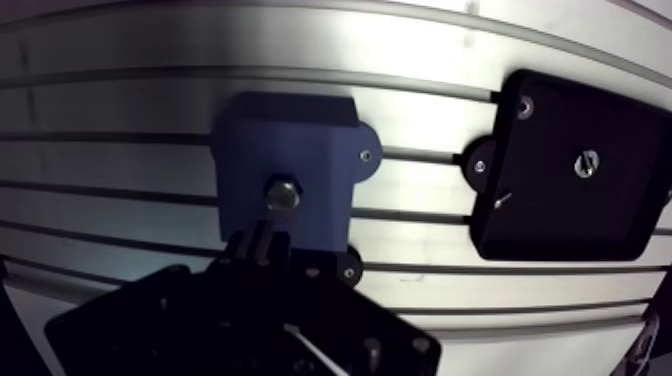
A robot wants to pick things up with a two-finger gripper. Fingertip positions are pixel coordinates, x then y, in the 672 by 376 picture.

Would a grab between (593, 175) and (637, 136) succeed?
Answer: No

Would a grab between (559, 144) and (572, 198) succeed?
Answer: No

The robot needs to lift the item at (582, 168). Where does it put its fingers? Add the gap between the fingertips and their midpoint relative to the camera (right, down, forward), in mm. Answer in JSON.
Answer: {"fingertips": [[584, 136], [584, 183]], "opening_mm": 43, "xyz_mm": [206, -31, 261]}

